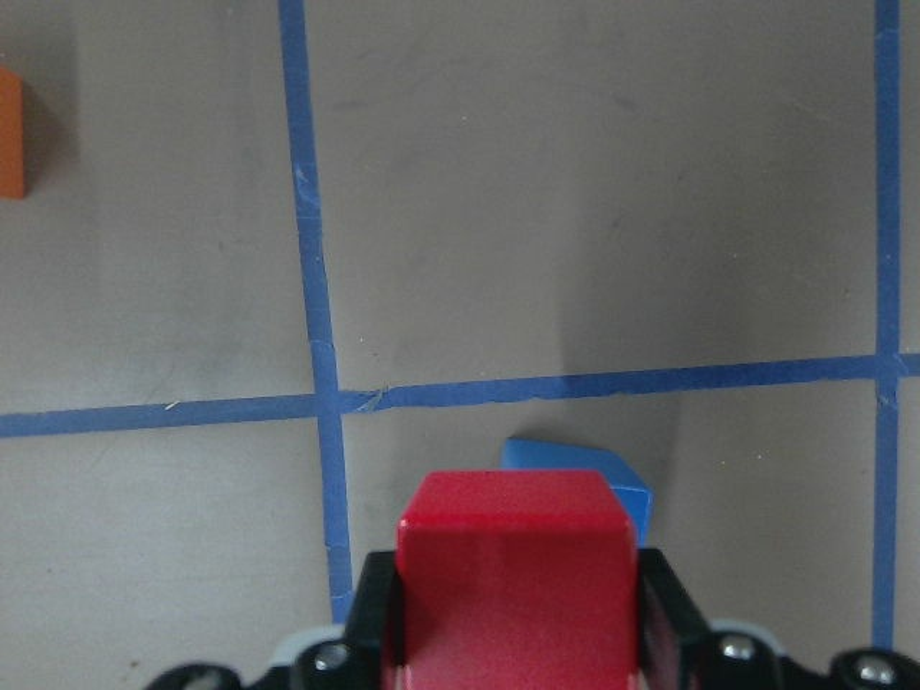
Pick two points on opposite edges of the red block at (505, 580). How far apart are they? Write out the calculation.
Real span: about 4.9 cm
Opposite edges: (401, 580), (636, 580)
Span in the image = 636 - 401 = 235 px
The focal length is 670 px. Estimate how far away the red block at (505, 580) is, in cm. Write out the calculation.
Distance from the camera = focal length * real span / span in the image = 670 * 4.9 / 235 = 14.0 cm
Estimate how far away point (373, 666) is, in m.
0.116
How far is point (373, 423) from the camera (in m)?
0.279
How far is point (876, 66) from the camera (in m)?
0.266
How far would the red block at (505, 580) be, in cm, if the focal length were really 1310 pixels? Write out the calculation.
Distance from the camera = focal length * real span / span in the image = 1310 * 4.9 / 235 = 27.3 cm
